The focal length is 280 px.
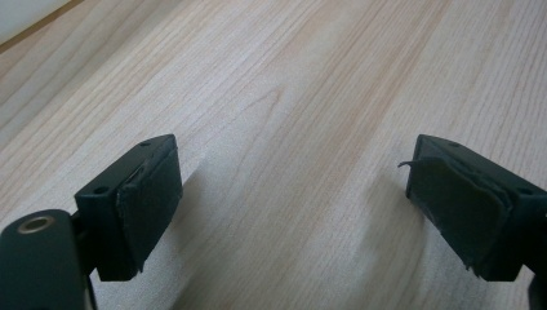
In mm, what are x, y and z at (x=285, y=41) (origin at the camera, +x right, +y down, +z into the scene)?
(6, -53, 130)

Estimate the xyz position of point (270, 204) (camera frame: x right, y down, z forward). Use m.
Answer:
(-0.001, 0.017, 0.099)

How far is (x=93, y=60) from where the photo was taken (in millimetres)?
125

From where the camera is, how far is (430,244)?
0.093 meters

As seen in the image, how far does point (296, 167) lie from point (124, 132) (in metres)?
0.069

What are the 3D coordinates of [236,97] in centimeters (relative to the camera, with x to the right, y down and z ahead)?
(-1.5, -2.4, 11.7)

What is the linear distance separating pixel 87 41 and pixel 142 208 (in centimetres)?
10.6

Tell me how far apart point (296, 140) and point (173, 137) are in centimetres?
4.5

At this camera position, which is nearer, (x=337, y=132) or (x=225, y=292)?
(x=225, y=292)

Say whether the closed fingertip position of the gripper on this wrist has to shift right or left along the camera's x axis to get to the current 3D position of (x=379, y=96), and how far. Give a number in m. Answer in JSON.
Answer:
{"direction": "right", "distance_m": 0.035}

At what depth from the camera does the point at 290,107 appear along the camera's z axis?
0.115 metres

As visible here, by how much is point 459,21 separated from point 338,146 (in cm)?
9.6

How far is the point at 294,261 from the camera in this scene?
9.1 cm

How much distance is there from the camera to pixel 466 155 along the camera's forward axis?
73 millimetres

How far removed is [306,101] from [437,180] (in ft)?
0.192

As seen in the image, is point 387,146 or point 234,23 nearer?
point 387,146

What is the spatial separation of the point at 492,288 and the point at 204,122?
114 mm

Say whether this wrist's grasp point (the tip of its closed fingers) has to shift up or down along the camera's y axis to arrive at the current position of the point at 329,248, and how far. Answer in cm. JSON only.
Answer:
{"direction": "down", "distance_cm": 2.9}

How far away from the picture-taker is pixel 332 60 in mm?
126

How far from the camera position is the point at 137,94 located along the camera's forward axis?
0.117 meters

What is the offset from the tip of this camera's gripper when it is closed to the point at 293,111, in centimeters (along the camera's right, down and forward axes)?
(-0.2, -2.0, 0.3)

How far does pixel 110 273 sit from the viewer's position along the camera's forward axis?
2.52 inches

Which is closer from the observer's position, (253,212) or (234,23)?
(253,212)

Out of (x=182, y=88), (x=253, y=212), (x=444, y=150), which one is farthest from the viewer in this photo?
(x=182, y=88)

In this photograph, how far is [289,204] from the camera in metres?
0.099

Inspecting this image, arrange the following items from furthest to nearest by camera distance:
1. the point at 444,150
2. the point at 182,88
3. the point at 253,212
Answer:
1. the point at 182,88
2. the point at 253,212
3. the point at 444,150

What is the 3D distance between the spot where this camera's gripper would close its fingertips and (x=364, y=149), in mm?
26
